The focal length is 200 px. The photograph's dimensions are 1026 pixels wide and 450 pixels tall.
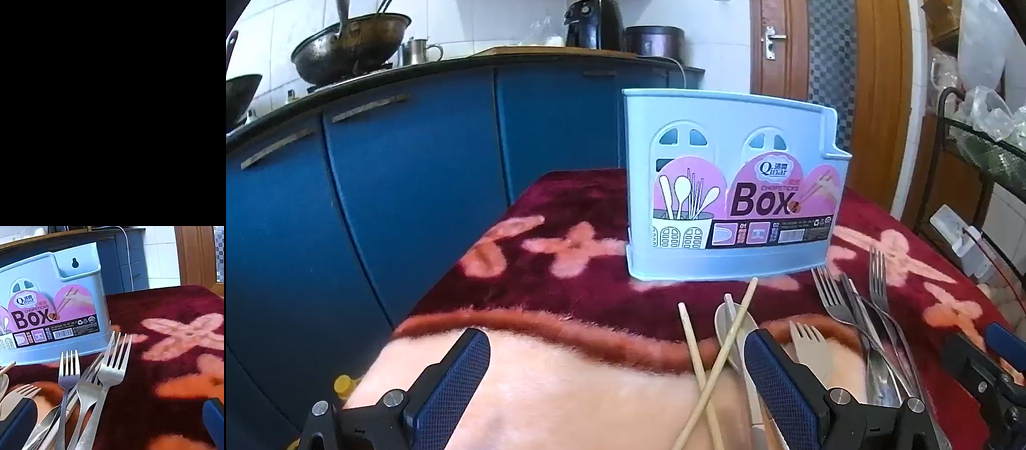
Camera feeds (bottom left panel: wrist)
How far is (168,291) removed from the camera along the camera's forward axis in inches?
18.52

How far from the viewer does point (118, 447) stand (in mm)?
123

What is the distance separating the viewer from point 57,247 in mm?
892

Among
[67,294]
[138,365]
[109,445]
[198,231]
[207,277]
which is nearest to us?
[109,445]

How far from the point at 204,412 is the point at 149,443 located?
4.5 centimetres

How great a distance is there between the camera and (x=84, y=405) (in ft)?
0.54

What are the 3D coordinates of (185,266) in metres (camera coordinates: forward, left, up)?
(1.405, -0.561, 0.552)

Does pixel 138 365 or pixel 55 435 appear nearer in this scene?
pixel 55 435

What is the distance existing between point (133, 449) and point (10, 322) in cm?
22.0

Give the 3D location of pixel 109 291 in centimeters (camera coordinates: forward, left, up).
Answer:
(126.7, 1.9, 30.0)

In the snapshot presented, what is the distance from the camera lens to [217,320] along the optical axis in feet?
0.94

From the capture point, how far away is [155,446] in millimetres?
117

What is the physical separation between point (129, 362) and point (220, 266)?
1.40 m

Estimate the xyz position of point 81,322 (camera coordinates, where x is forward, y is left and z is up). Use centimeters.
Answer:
(25.3, 3.8, 2.0)

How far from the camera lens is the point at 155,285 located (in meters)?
1.67

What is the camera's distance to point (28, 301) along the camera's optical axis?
0.762 feet

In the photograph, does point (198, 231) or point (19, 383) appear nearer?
point (19, 383)

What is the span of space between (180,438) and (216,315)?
244 millimetres

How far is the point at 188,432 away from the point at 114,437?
5.3 cm

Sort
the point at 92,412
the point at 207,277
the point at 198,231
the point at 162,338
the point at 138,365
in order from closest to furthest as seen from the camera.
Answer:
the point at 92,412, the point at 138,365, the point at 162,338, the point at 198,231, the point at 207,277

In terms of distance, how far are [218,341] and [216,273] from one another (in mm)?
1338

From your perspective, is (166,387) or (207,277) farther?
(207,277)

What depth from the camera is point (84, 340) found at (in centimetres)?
26.3
